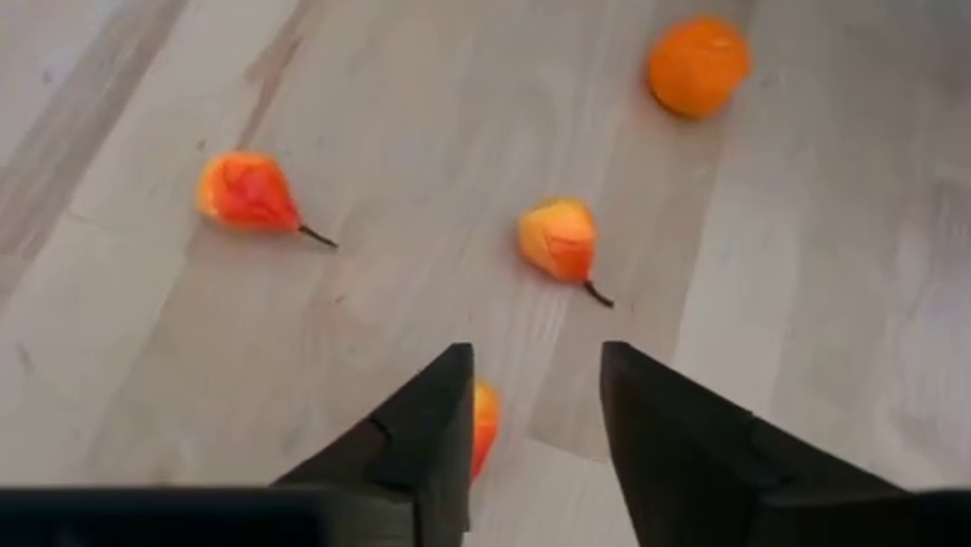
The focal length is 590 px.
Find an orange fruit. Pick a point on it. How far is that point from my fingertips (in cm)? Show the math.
Where the fingertips would meet: at (534, 365), depth ~ 10.9 cm
Orange fruit: at (701, 57), depth ~ 24.6 cm
Ahead = object depth - fingertip depth = 24.6 - 10.9 = 13.7 cm
Right of the fingertips ~ 8.3 cm
Down from the fingertips ~ -10.5 cm
Distance = sqrt(ahead**2 + right**2 + down**2) = sqrt(13.7**2 + 8.3**2 + (-10.5)**2) = 19.2 cm
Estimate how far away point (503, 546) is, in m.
0.209
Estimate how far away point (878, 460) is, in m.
0.243
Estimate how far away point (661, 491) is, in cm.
7.8
